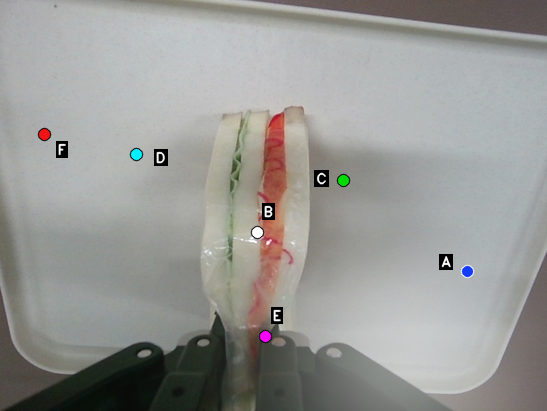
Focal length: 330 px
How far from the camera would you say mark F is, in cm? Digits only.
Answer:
21
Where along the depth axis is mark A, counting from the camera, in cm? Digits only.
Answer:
25
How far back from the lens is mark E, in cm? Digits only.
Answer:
12
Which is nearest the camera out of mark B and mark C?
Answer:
mark B
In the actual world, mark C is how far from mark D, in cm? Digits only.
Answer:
14
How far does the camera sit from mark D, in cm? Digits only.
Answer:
21
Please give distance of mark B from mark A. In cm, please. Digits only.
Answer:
19
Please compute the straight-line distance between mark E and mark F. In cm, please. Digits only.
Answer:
19
